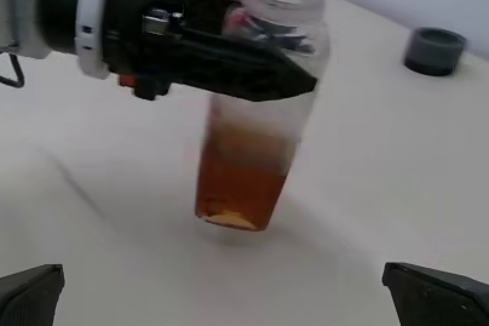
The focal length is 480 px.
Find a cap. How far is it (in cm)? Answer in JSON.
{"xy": [433, 51], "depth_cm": 54.9}
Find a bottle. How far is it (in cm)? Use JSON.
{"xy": [253, 137], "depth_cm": 27.3}
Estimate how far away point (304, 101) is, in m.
0.253
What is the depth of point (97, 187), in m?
0.386
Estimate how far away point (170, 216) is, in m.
0.363
